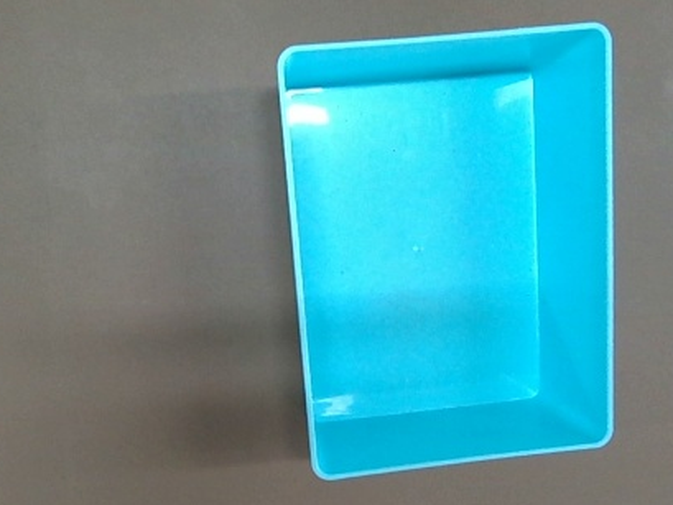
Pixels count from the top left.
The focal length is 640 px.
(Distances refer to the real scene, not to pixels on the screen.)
[INFO] distance from the spot at (15,504) to the spot at (425,318): 41.1 cm.
[INFO] the spot at (522,51) depth: 52.9 cm.
[INFO] the spot at (15,504) range from camera: 53.6 cm.
[INFO] estimated depth of the spot at (280,367): 57.0 cm.
[INFO] the spot at (494,352) distance to camera: 60.1 cm.
[INFO] viewer distance to the spot at (333,89): 56.4 cm.
